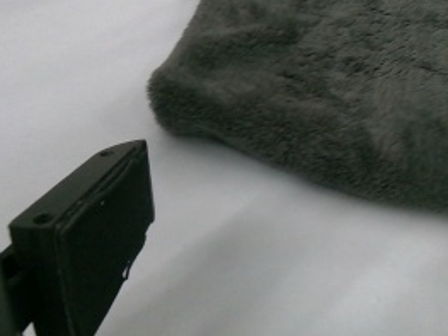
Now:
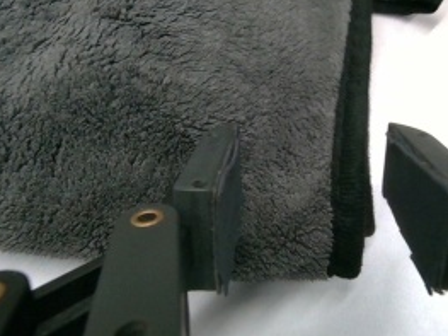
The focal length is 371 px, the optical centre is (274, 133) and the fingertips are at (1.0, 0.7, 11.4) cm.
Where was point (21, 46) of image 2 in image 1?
[364, 68]
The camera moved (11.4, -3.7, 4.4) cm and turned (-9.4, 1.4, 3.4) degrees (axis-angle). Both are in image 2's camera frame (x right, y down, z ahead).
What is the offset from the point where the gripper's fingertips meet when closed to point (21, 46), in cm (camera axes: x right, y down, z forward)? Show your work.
Match in image 1: (364, 68)
Lens distortion: small
Corrected for the turn = (364, 68) rotated by (9.4, -1.4, -3.4) degrees = (352, -2)
Disparity in x = 352 - 21 = 331 px
Pixels from centre = 352 - 274 = 78 px
Depth = (focal length * move right - pixels from centre * move ahead) / disparity = (371 * 11.4 - 78 * 4.4) / 331 = (4229.4 - 343.2) / 331 = 3886.2 / 331 = 11.7 cm
Right of the camera: about -8.1 cm
Down from the camera: about -2.8 cm
From the fingertips = (right, down, depth) - fingertips = (-8.1, -2.8, 11.7) - (1.0, 0.7, 11.4) = (-9.1, -3.5, 0.3) cm
Would closing now pinch that exact spot? no
